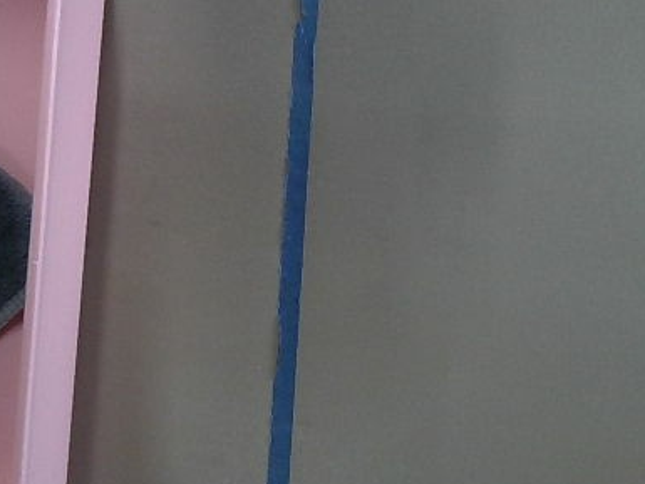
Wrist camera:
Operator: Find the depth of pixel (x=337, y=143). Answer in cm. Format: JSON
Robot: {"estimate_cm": 35.3}
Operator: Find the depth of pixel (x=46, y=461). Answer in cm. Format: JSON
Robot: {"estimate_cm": 29.3}
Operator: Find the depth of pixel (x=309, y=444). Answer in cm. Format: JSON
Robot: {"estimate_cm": 35.9}
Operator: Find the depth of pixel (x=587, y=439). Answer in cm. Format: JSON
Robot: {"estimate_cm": 36.9}
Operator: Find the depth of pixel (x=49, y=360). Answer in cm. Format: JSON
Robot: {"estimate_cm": 28.4}
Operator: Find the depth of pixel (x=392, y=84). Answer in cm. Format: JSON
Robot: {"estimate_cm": 35.3}
